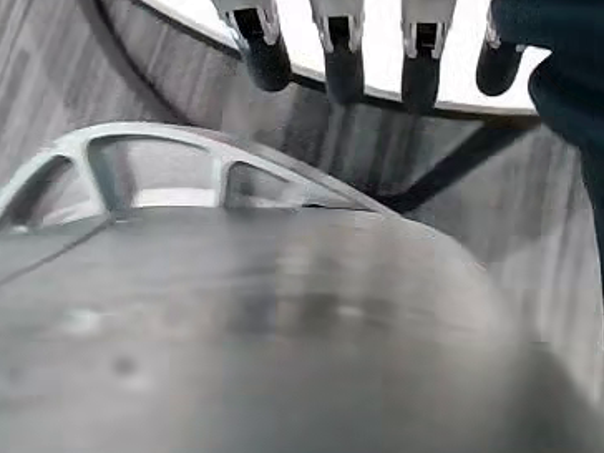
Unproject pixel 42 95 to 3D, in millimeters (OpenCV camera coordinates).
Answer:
(-346, -179, 766)

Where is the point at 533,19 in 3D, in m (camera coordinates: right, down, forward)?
(0.030, -0.027, 0.061)

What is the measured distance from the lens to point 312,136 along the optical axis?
0.699 meters

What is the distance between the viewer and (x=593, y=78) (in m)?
0.060

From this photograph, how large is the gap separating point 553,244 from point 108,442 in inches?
25.60

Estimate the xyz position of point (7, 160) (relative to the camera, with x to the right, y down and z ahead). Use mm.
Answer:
(-386, -89, 761)

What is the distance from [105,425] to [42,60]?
739mm

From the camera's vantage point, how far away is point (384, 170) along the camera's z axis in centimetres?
68.4

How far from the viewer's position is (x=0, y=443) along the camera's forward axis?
146mm

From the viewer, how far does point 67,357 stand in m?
0.179

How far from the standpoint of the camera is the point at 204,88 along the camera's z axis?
0.717m

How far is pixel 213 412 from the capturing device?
6.00 inches

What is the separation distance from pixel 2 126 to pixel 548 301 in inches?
31.00

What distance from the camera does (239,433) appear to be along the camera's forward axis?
0.145m

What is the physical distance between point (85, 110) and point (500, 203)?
1.911ft

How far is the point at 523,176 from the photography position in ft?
2.186
